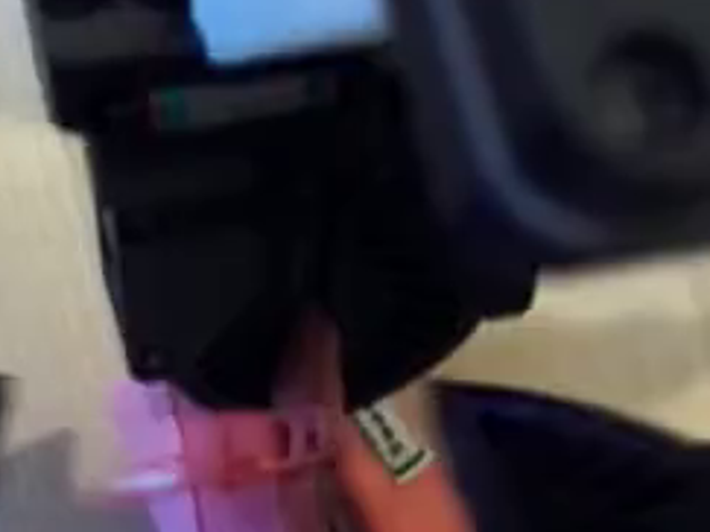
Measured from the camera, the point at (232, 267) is 196 millimetres away.
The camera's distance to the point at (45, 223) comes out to 322 millimetres.
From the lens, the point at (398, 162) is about 179 millimetres away.
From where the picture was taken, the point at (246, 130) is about 169 millimetres away.
